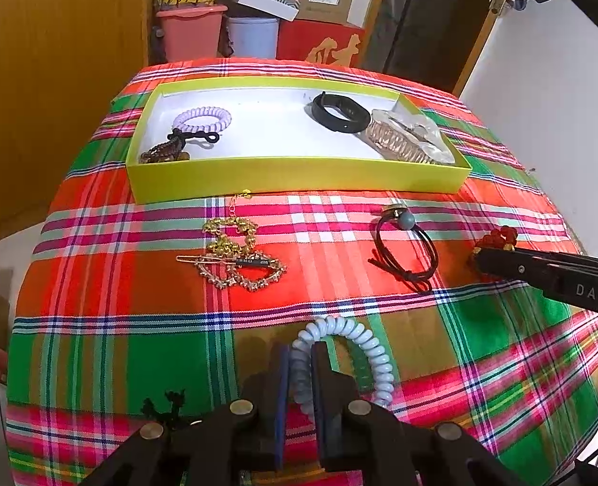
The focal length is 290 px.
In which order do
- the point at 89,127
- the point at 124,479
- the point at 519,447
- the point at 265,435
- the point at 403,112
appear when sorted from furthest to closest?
the point at 89,127, the point at 403,112, the point at 519,447, the point at 265,435, the point at 124,479

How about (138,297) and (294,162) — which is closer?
(138,297)

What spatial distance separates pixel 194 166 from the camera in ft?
0.558

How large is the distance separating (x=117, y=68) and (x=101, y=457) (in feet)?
2.501

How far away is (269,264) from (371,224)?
0.083m

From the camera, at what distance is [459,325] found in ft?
0.539

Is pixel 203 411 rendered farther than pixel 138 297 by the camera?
No

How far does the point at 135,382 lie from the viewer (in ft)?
0.377

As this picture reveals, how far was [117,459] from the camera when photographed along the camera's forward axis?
0.147 feet

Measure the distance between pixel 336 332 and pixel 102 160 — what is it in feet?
0.764

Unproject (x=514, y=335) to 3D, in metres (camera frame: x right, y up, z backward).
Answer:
(0.161, -0.064, -0.166)

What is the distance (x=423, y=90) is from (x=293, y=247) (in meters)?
0.453

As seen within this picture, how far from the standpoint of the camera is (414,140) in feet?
0.751

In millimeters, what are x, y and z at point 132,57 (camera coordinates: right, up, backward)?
(-394, 459, -513)

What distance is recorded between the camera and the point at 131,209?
179 millimetres

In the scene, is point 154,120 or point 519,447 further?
point 154,120

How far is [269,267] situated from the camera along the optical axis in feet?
0.549

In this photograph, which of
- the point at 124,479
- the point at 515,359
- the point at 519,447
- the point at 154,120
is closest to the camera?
the point at 124,479

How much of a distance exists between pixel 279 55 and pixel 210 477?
48.68 inches

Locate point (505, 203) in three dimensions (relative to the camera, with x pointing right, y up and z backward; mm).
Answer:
(234, 51, -270)

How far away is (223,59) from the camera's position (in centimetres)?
38.0

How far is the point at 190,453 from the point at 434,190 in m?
0.261

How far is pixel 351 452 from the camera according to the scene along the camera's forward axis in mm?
60
